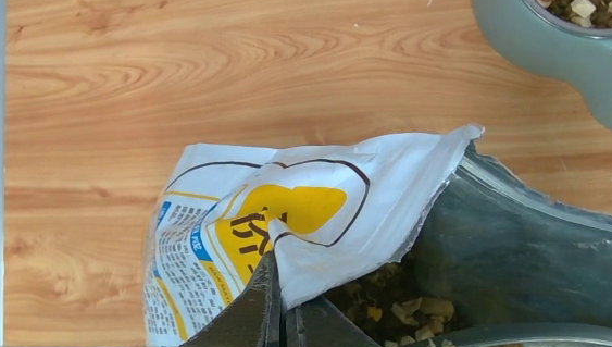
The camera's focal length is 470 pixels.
Query: How far away from the viewer does point [192, 102] sit? Tell me briefly.
Result: Somewhere near 44.1 centimeters.
Query: Please report the distance between the lens and point [104, 104]. Tell me briefly.
Result: Close to 45.6 centimeters.
Query: Along the viewing direction, how far away is point [289, 312]? Answer in a sentence.
Result: I'd say 10.1 centimeters.
Query: how far away is point [92, 311] from the camera in this shot
Tell me briefly.
Result: 43.3 centimeters.
Query: Tell me the distance from the camera to point [4, 108]. Tell me briefly.
Result: Roughly 47.5 centimeters from the viewpoint.
Query: Find the distance between point [52, 338] and the camera. Answer in a sentence.
Result: I'd estimate 43.6 centimeters.
